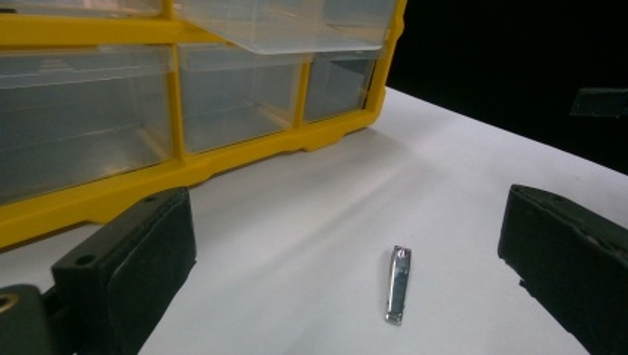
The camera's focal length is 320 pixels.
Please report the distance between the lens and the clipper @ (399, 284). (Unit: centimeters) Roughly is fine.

20

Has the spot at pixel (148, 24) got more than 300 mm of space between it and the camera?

No.

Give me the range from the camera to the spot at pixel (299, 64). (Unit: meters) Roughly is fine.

0.28

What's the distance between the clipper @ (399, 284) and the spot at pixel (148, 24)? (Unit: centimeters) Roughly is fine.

21

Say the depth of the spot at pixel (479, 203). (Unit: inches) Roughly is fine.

12

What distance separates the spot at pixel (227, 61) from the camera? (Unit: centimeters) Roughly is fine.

22

